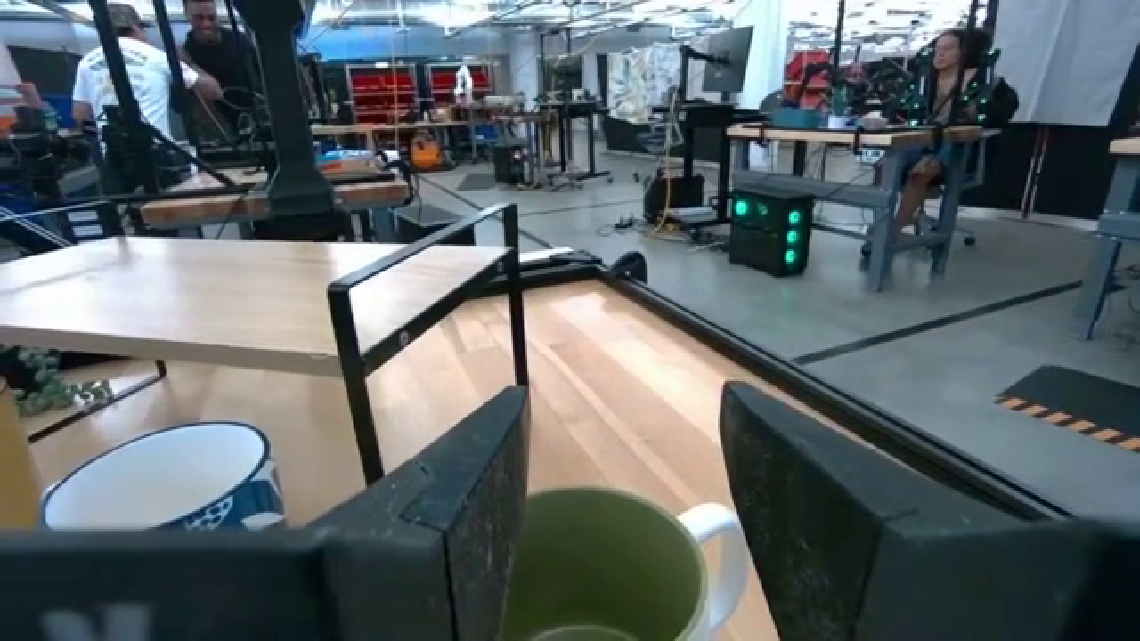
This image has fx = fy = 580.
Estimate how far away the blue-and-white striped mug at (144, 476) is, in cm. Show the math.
Real size ≈ 8.7 cm
Edges: (66, 476), (276, 476)
Size in pixels = 276 − 66 = 210 px
Depth = focal length × real size / size in pixels = 580 × 8.7 / 210 = 24.0 cm
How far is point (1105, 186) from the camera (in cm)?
377.2
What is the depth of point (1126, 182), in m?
2.274
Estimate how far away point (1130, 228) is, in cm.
217.5
